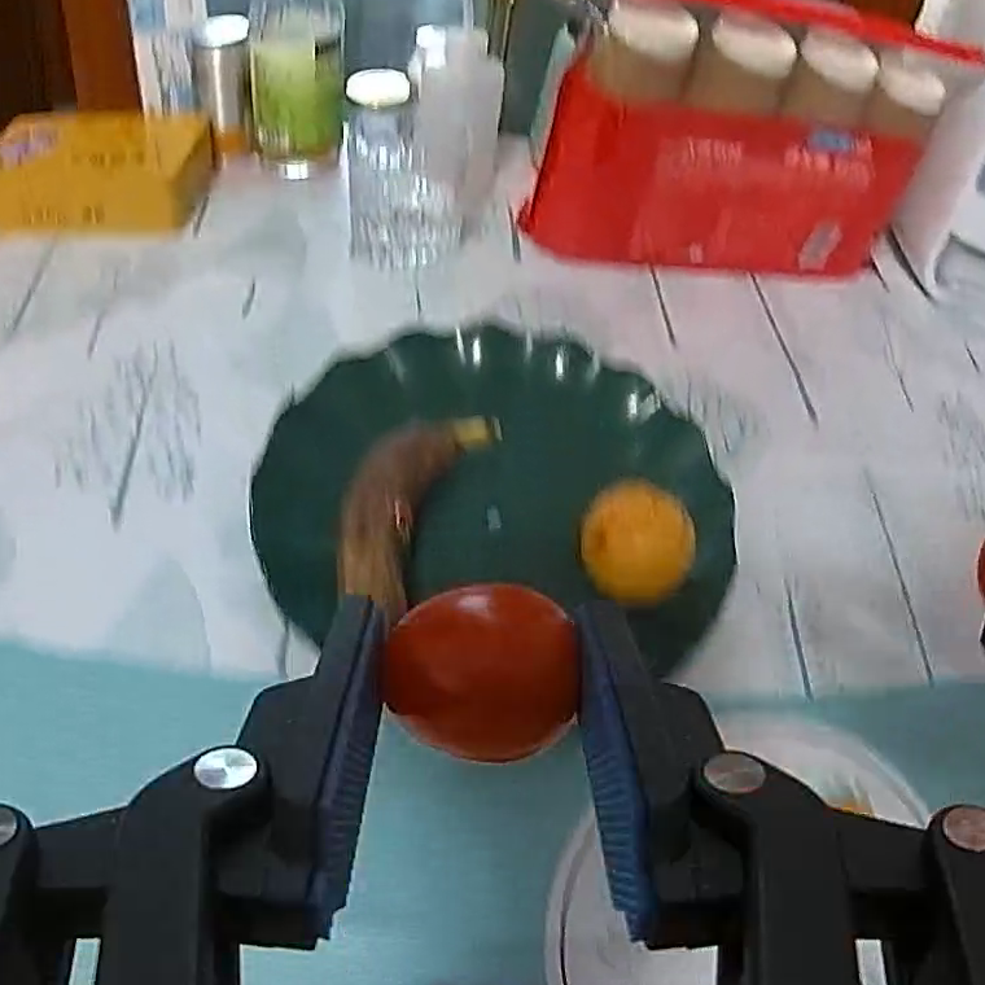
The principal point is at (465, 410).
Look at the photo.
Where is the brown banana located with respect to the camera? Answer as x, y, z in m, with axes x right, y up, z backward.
(-0.036, -0.041, -0.362)
